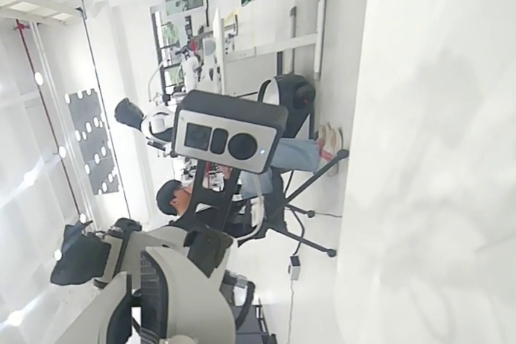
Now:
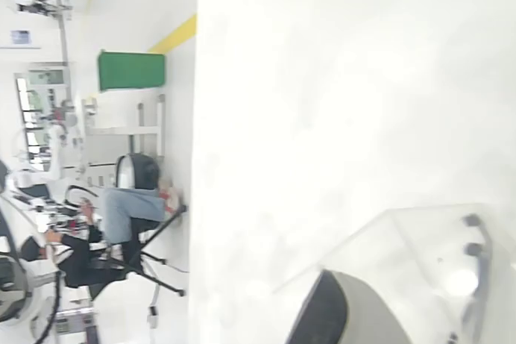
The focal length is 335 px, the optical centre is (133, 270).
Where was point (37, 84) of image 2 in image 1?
[173, 14]
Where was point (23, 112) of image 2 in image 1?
[159, 49]
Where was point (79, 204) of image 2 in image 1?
hidden
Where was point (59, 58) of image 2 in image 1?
out of view
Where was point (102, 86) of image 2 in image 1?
out of view
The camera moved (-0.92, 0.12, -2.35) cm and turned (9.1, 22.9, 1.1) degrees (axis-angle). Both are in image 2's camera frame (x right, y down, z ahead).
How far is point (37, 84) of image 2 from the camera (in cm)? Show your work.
In image 1: (173, 14)
Lens distortion: small
With the camera's turn undone = (173, 14) rotated by (-9.1, -22.9, -1.1) degrees = (35, 84)
Shift in x = 35 − 37 = -2 px, too small to triangulate
Estimated depth ≈ 592.2 cm
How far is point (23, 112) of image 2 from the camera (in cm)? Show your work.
In image 1: (159, 49)
Lens distortion: small
With the camera's turn undone = (159, 49) rotated by (-9.1, -22.9, -1.1) degrees = (21, 111)
Shift in x = 21 − 23 = -2 px, too small to triangulate
Estimated depth ≈ 612.4 cm
